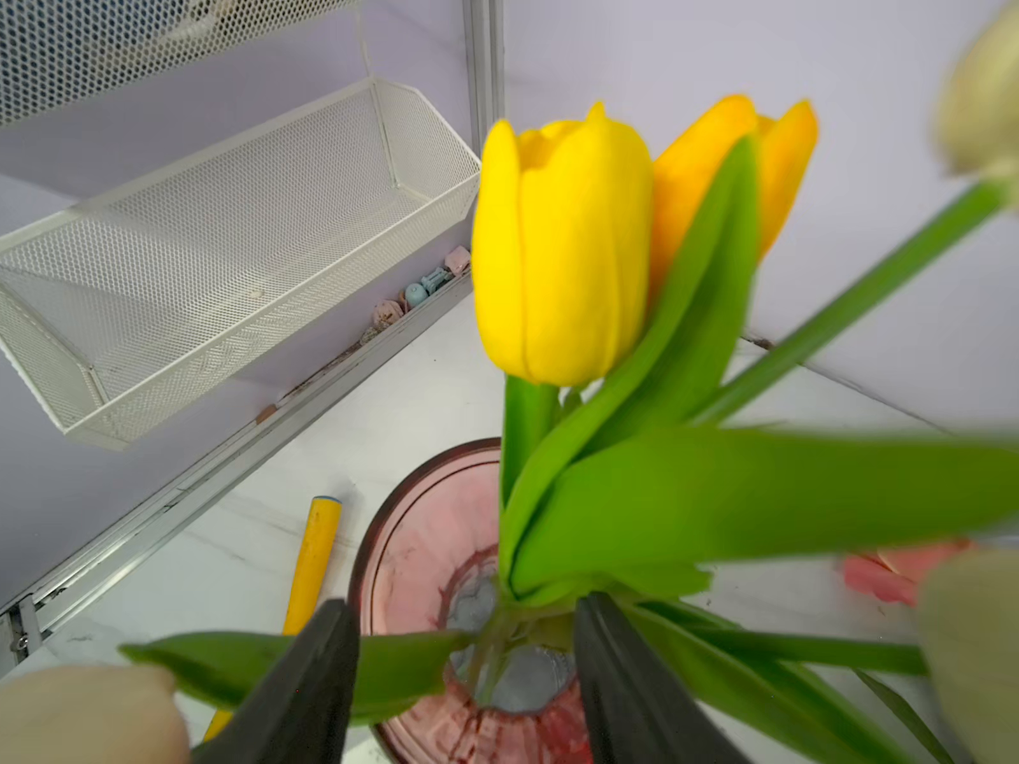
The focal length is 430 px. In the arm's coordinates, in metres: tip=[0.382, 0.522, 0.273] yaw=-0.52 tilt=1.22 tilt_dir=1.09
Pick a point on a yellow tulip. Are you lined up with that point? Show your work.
Yellow tulip: at (565, 197)
Where the gripper would land if lowered straight down: (505, 737)
Gap right in the image ≈ 0.023 m
Gap up in the image ≈ 0.033 m
Image right, in the arm's axes = (cos(yaw), sin(yaw)) = (cos(-0.52), sin(-0.52)) = (0.868, -0.497)
Image up, in the arm's axes = (-sin(yaw), cos(yaw)) = (0.497, 0.868)
Move = gap right × image right + gap up × image up = 0.023 × (0.868, -0.497) + 0.033 × (0.497, 0.868) = (0.036, 0.017) m
New position = tip + move = (0.382, 0.522) + (0.036, 0.017) = (0.418, 0.539) m
Length of the move = √(0.036² + 0.017²) = 0.040 m
Lined up (within 0.02 m)? 0.040 ≥ 0.02, so no
